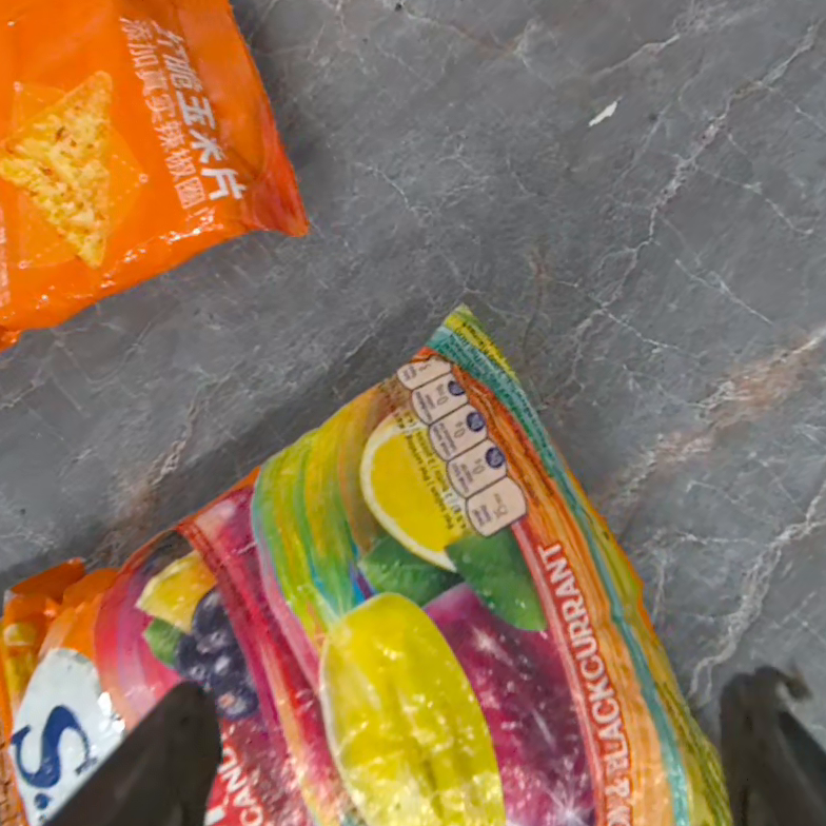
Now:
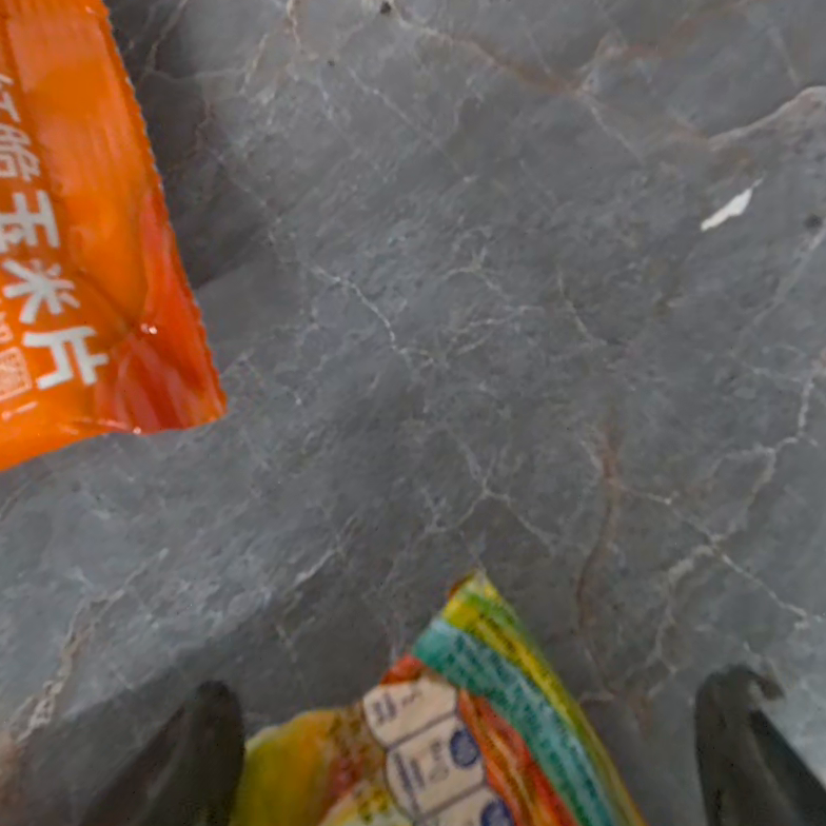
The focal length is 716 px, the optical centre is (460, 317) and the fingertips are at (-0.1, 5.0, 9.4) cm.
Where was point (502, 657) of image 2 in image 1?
[476, 349]
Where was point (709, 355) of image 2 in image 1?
[597, 197]
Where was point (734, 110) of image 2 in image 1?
[605, 57]
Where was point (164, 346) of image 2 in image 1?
[274, 189]
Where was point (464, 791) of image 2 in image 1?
[456, 408]
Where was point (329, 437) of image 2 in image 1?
[366, 265]
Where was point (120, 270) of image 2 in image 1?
[249, 145]
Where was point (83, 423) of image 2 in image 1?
[234, 220]
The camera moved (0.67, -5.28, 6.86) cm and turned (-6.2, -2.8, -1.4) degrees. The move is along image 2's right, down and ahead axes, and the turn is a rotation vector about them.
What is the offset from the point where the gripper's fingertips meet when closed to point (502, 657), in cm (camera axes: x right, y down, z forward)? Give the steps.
In image 1: (476, 349)
Lens distortion: small
Corrected for the turn = (476, 349) rotated by (6.2, 2.8, 1.4) degrees = (511, 272)
Shift in y = 272 - 657 = -385 px
Pixels from centre = 272 - 317 = -45 px
Depth = (focal length * move down - pixels from centre * move ahead) / shift = (716 * (-5.28) - (-45) * 6.86) / (-385) = (-3780.48 - (-308.7)) / (-385) = -3471.78 / (-385) = 9.0 cm
Right of the camera ~ 0.5 cm
Down from the camera ~ 4.0 cm
Offset = (right, down, depth) - fingertips = (0.5, 4.0, 9.0) - (-0.1, 5.0, 9.4) = (0.6, -1.0, -0.4) cm
Would closing now pinch that exact spot? maybe
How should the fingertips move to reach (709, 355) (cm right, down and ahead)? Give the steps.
In image 1: (597, 197)
Lens distortion: small
Corrected for the turn = (597, 197) rotated by (6.2, 2.8, 1.4) degrees = (641, 118)
Shift in y = 118 - 355 = -237 px
Pixels from centre = 118 - 317 = -199 px
Depth = (focal length * move down - pixels from centre * move ahead) / shift = (716 * (-5.28) - (-199) * 6.86) / (-237) = (-3780.48 - (-1365.14)) / (-237) = -2415.34 / (-237) = 10.2 cm
Right of the camera = (x - centre x) * depth / focal length = (709 - 460) * 10.2 / 716 = 3.5 cm
Down from the camera = (y - centre y) * depth / focal length = (355 - 317) * 10.2 / 716 = 0.5 cm
Offset = (right, down, depth) - fingertips = (3.5, 0.5, 10.2) - (-0.1, 5.0, 9.4) = (3.6, -4.5, 0.8) cm
Would closing now pinch that exact spot? no
